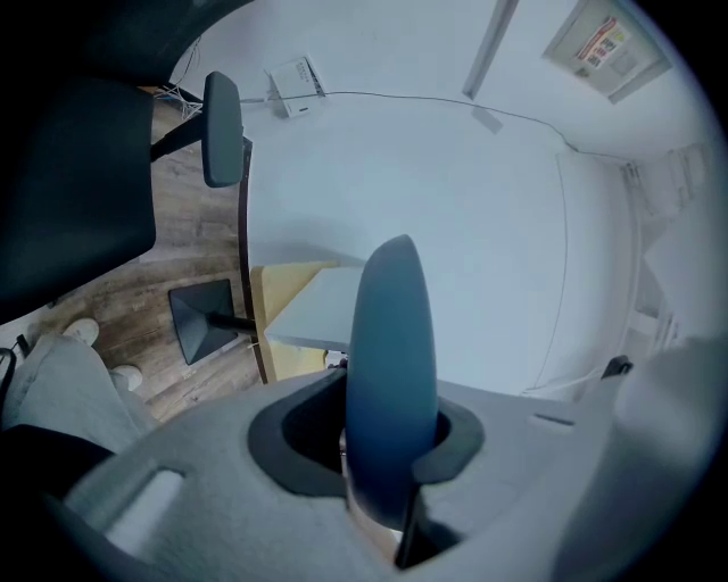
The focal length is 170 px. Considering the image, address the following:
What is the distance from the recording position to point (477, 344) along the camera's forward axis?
0.858 meters

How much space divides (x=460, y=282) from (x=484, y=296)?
0.534ft

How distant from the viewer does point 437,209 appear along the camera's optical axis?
0.778 m

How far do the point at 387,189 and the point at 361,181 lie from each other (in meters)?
0.142

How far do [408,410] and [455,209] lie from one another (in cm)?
93.0

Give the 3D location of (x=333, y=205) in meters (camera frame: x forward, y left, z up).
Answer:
(0.840, 0.171, 0.421)

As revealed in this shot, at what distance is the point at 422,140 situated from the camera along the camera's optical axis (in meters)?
0.720

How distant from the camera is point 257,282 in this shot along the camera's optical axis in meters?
0.321

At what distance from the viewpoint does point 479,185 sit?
723 mm

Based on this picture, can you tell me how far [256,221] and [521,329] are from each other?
1737mm

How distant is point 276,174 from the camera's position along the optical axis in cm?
85.2

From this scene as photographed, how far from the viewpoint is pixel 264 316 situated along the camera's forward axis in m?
0.333

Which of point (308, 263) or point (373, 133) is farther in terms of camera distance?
point (373, 133)

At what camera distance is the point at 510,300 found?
792 mm

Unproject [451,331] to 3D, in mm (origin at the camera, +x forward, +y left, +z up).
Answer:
(869, -464, -253)

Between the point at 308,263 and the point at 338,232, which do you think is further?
the point at 338,232

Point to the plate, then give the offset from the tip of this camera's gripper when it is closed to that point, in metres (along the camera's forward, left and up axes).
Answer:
(391, 365), offset (-0.034, -0.004, 0.015)
